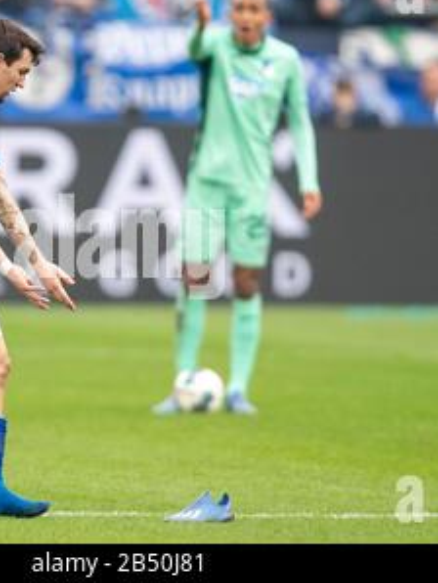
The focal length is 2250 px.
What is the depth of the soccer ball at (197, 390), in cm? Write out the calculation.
Edge pixels: (175, 390), (224, 390)
Actual span ~ 30.1 cm
Span in the image = 224 - 175 = 49 px
Depth = focal length * actual span / span in the image = 2250 * 30.1 / 49 = 1382.1 cm
